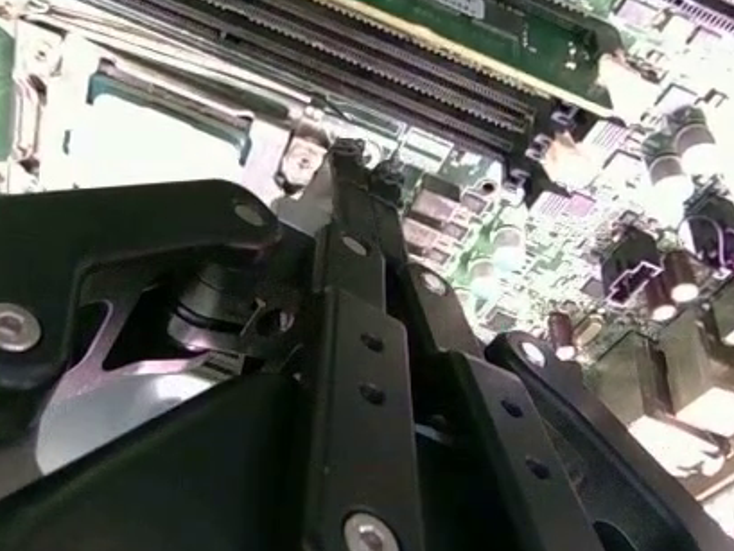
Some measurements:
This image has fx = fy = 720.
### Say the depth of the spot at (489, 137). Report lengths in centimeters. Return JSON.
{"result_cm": 16.4}

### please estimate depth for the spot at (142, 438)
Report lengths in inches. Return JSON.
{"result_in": 2.8}

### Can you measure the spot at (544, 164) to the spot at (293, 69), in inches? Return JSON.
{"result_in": 2.3}

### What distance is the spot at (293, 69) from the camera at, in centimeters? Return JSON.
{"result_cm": 15.9}

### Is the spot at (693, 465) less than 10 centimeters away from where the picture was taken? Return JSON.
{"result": false}

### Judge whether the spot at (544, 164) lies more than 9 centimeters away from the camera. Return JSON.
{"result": true}

